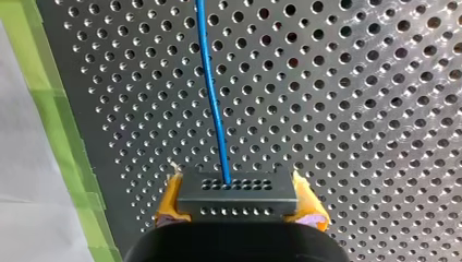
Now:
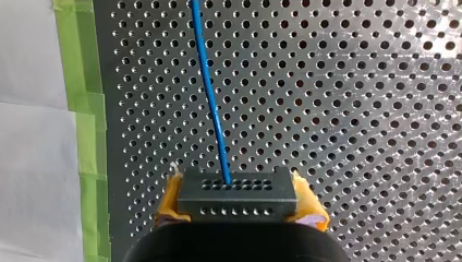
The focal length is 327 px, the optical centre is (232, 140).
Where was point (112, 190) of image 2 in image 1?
[77, 108]
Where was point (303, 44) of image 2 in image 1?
out of view
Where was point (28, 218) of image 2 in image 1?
out of view
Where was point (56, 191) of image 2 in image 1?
[13, 121]
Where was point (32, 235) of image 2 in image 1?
[8, 178]
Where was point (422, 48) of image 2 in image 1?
out of view
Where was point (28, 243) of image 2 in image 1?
[8, 189]
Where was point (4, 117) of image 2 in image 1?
out of view
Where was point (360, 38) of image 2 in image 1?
out of view
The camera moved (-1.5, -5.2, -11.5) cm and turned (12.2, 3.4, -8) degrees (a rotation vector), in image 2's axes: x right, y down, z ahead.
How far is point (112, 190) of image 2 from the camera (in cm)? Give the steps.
In image 1: (77, 108)
Lens distortion: small
With the camera's turn undone = (77, 108) rotated by (-12.2, -3.4, 8) degrees = (55, 155)
Shift in x = 55 - 112 = -57 px
Pixels from centre = 55 - 232 = -177 px
Depth = (focal length * move right - pixels from centre * move ahead) / shift = (327 * (-1.5) - (-177) * (-11.5)) / (-57) = (-490.5 - 2035.5) / (-57) = -2526 / (-57) = 44.3 cm
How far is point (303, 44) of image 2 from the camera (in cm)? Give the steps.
In image 1: out of view, so can't triangulate
Estimated depth ~ 34.7 cm
